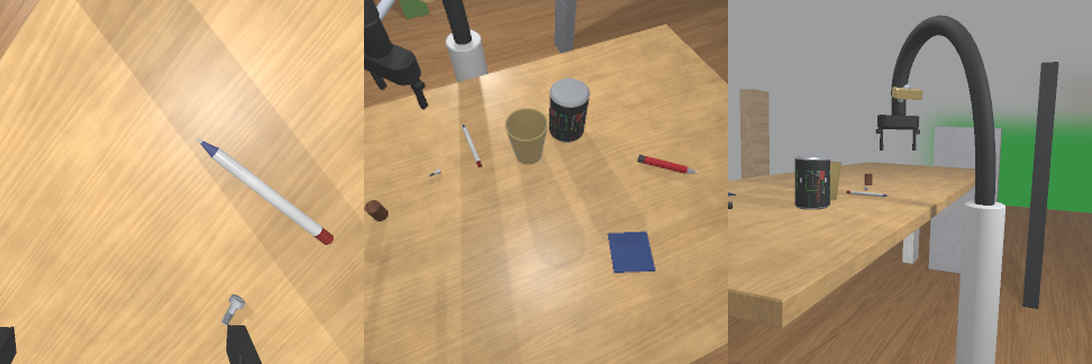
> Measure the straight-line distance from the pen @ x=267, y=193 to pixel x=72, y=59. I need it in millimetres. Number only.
159
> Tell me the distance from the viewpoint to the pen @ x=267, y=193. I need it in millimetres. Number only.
256
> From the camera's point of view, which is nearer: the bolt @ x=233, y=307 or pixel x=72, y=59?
pixel x=72, y=59
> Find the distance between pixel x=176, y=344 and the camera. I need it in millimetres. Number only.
288
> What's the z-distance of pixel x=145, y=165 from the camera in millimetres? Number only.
254
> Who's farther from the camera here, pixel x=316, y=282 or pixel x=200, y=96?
pixel x=316, y=282
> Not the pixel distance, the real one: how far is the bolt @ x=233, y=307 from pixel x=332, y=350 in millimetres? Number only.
93
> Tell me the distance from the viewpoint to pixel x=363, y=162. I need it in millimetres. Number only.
266
